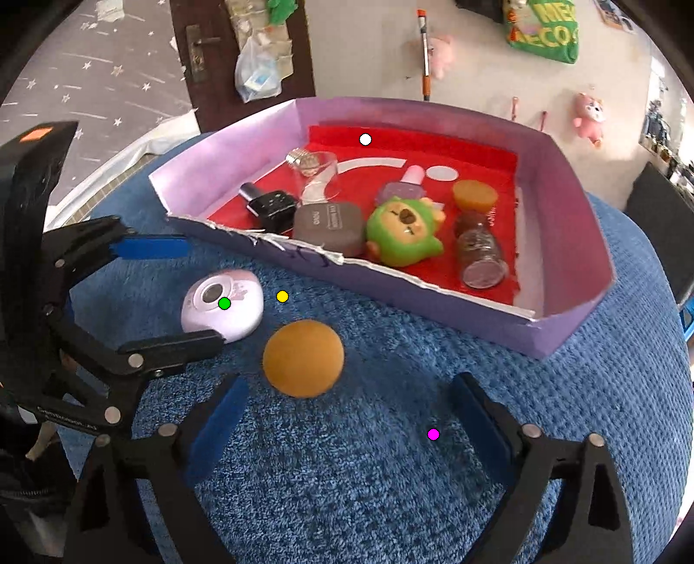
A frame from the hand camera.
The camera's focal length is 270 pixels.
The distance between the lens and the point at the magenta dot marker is 104mm.
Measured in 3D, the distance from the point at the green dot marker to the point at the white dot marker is 256mm.
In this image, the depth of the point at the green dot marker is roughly 129mm.
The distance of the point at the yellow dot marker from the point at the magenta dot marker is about 114mm.
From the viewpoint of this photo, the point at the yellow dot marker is 159mm away.
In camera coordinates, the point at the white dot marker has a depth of 274mm.
